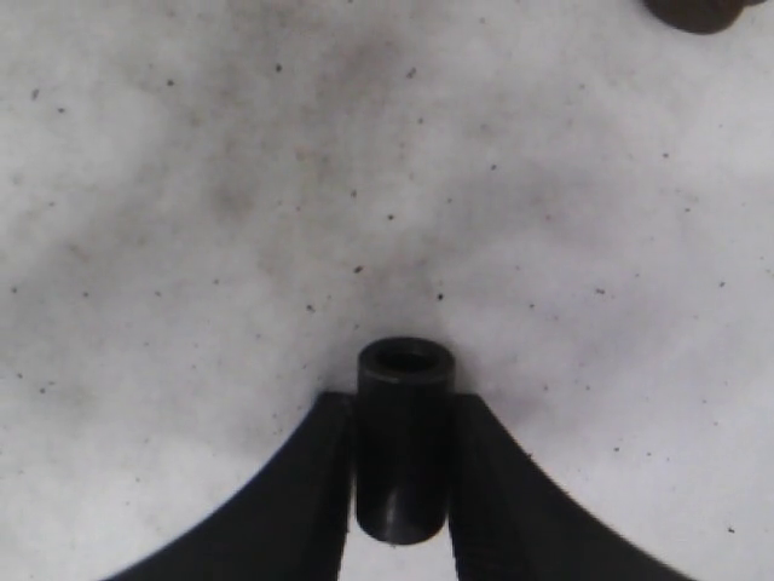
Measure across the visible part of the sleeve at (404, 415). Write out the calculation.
Actual span ≈ 3.7 cm
Edges: (404, 337), (404, 545)
Span in the image = 545 − 337 = 208 px
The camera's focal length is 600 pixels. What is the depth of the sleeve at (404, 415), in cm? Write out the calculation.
Distance from the camera = focal length × actual span / span in the image = 600 × 3.7 / 208 = 10.7 cm
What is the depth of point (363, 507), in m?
0.110
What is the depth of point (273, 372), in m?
0.113
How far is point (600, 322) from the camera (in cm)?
11.8
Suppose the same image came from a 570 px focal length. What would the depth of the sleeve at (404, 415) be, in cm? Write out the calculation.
Distance from the camera = focal length × actual span / span in the image = 570 × 3.7 / 208 = 10.1 cm
